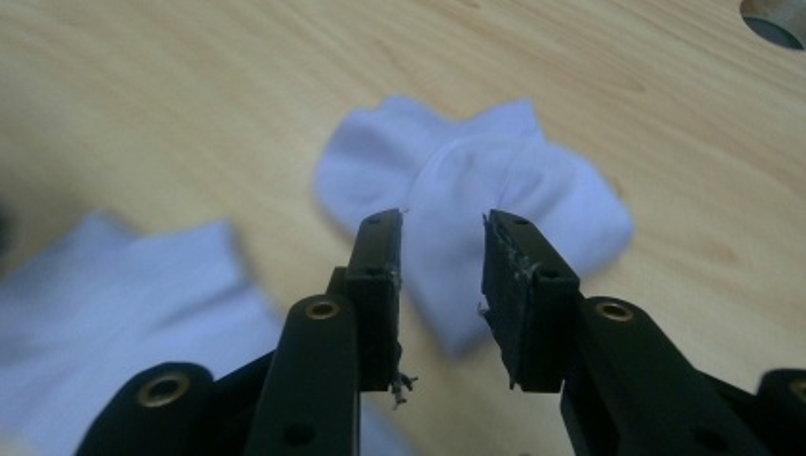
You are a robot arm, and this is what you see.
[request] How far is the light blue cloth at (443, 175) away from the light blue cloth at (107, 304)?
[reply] I get 131 mm.
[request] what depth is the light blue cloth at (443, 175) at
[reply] Roughly 163 mm from the viewpoint.
